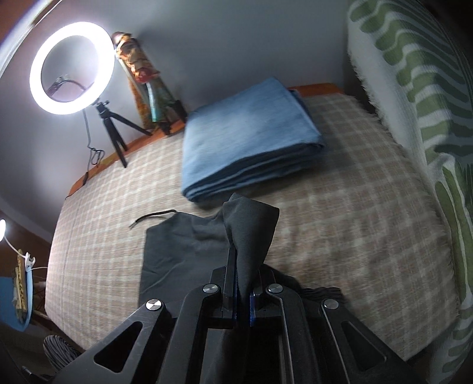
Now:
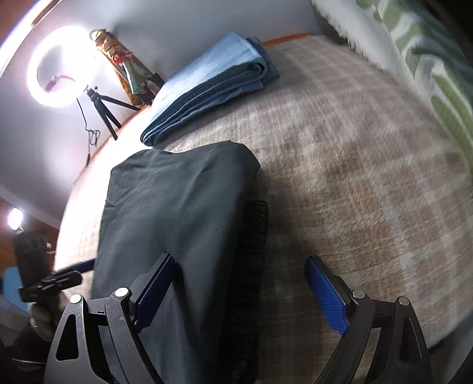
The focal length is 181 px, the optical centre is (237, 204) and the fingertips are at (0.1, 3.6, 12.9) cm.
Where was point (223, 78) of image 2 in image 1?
[286, 151]
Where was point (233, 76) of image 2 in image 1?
[295, 151]
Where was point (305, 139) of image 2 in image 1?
[356, 232]
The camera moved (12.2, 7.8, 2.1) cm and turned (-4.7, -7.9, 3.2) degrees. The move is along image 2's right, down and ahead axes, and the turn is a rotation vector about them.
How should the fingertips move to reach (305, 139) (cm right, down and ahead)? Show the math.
Match in image 1: (356, 232)
Lens distortion: too large to triangulate
Depth by eye ≈ 16.4 cm
Right of the camera ≈ 6.8 cm
Down from the camera ≈ -6.5 cm
Offset = (right, down, depth) - fingertips = (6.8, -6.5, 16.4) - (0.1, 3.6, 12.9) = (6.7, -10.1, 3.5) cm
Between the fingers? no
